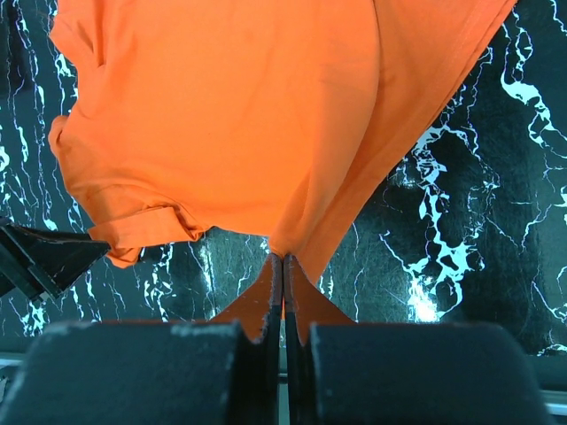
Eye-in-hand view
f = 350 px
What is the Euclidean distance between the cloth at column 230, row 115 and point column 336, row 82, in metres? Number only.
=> 0.130
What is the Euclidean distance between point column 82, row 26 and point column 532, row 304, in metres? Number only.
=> 0.586
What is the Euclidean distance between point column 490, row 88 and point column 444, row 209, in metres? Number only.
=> 0.111
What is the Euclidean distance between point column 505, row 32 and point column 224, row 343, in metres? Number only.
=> 0.360
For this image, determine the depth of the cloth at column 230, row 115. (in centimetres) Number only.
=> 38.8
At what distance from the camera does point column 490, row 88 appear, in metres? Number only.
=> 0.297
